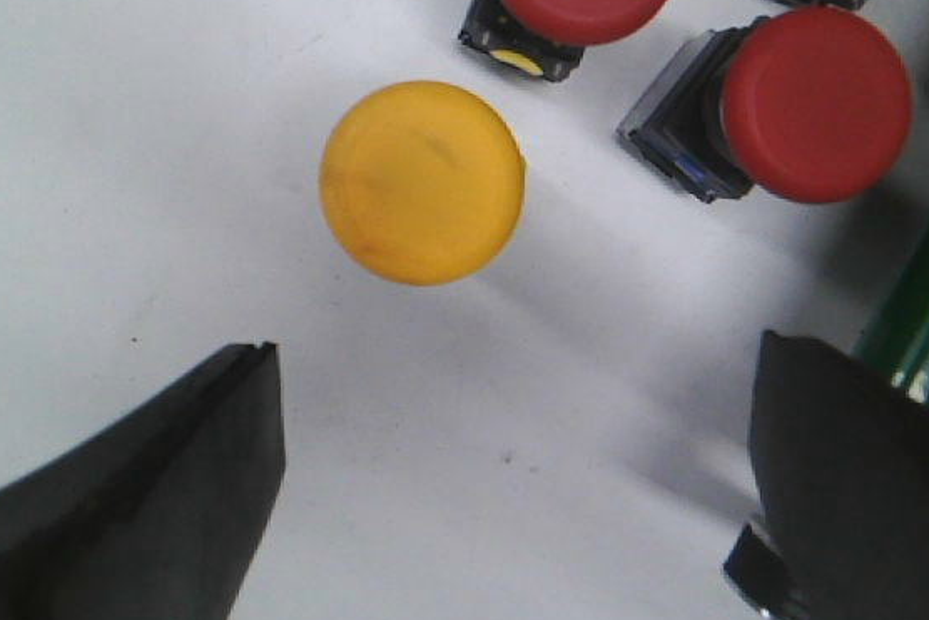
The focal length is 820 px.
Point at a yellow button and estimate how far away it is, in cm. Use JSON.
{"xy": [421, 171], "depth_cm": 15.1}
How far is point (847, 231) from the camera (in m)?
0.242
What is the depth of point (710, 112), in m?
0.183
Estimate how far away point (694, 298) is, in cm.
23.8
